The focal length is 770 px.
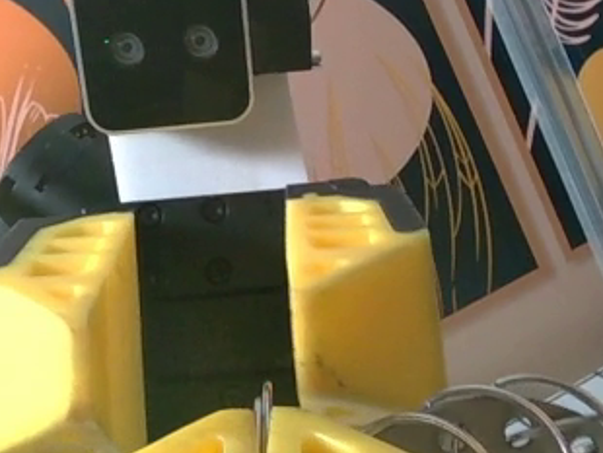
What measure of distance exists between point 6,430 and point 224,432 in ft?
0.178

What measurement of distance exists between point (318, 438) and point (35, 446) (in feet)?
0.185

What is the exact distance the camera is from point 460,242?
87.5 centimetres

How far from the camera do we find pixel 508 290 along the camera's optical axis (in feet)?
2.930

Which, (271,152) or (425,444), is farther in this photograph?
(271,152)

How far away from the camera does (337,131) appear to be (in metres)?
0.829

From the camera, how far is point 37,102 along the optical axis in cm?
75.0

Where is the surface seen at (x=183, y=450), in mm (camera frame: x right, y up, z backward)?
(-12, -23, -81)

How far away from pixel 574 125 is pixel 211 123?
0.749 metres

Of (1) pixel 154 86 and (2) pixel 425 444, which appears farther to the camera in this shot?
(1) pixel 154 86

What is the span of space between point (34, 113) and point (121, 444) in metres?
0.679

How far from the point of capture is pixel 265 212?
0.624 feet

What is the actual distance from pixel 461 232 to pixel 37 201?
672mm

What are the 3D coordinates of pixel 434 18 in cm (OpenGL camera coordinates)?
(14.5, 22.8, -83.8)

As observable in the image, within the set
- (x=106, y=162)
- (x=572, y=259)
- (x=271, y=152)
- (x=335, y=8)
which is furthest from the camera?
(x=572, y=259)

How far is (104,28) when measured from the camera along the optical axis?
180 millimetres

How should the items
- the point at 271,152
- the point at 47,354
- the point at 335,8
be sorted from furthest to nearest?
the point at 335,8 > the point at 271,152 > the point at 47,354

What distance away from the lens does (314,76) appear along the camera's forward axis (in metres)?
0.817

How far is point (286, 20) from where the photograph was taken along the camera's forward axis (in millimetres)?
190

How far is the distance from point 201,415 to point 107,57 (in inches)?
3.54

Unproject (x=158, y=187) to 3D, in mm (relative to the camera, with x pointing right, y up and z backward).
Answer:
(-38, 10, -200)

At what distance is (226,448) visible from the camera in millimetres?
82

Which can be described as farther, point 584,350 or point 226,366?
point 584,350
